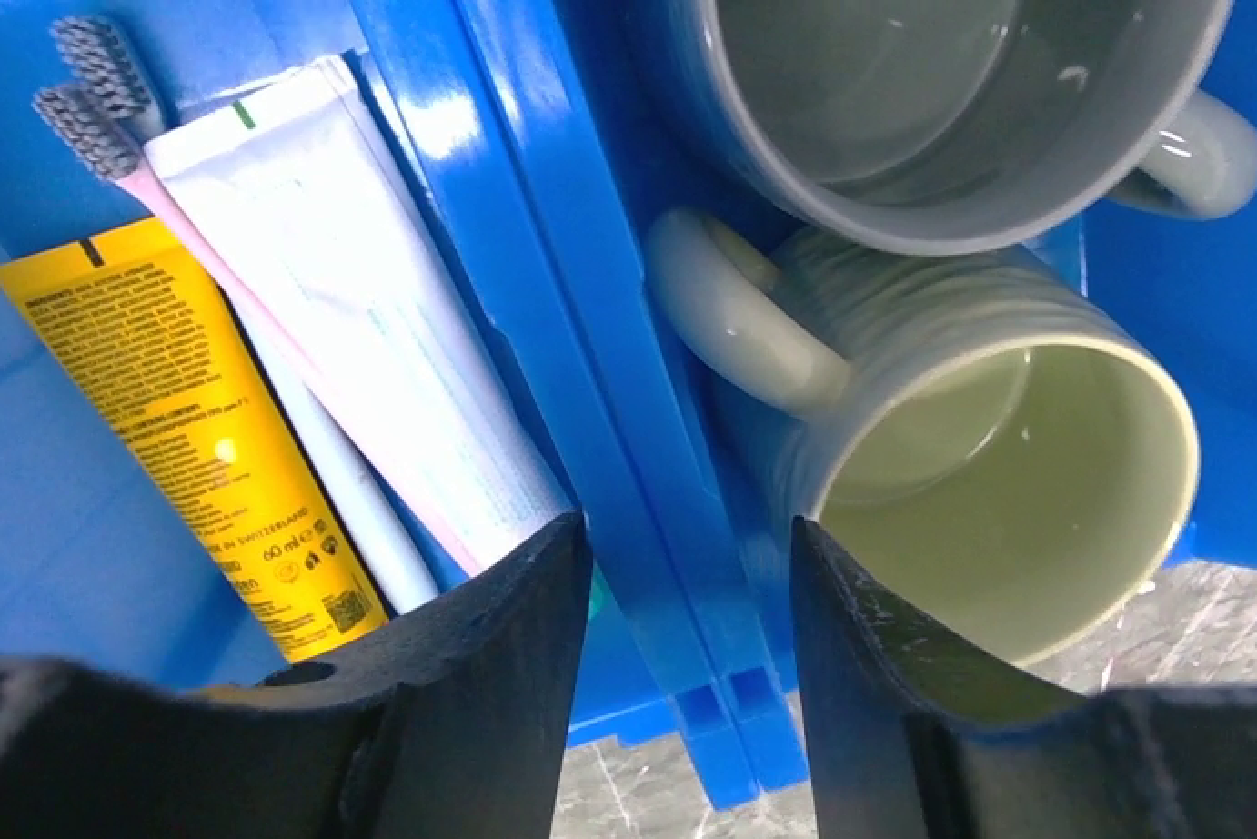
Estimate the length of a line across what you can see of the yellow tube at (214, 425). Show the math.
Physical size ~ 3.7 cm
Edges: (152, 474), (266, 386)
Size in pixels = sqrt((266 - 152)**2 + (474 - 386)**2) = 144 px
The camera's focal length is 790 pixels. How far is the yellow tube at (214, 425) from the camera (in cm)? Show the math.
Depth = focal length * physical size / size in pixels = 790 * 3.7 / 144 = 20.3 cm
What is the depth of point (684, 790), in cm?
32.9
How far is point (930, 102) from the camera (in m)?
0.189
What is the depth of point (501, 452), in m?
0.211
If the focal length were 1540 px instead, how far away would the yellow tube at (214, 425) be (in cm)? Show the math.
Depth = focal length * physical size / size in pixels = 1540 * 3.7 / 144 = 39.6 cm
